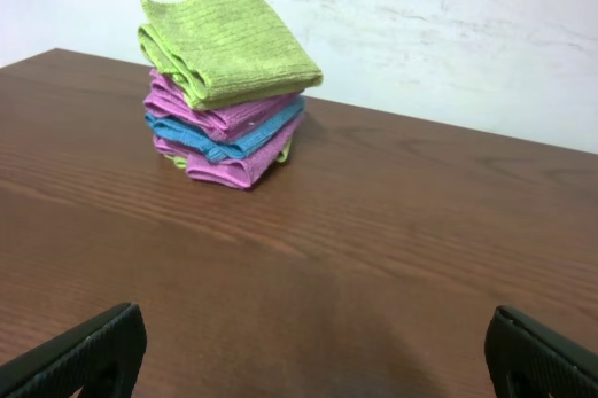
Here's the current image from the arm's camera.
Question: What's the straight-line gap from fingertip to the blue cloth at pixel [170, 129]?
Answer: 32.5 centimeters

Question: How far does the camera sit from the purple cloth at pixel [226, 123]?
Answer: 33.8 centimeters

Question: In this picture, the purple cloth at pixel [226, 123] is left of the gripper or right?
Answer: left

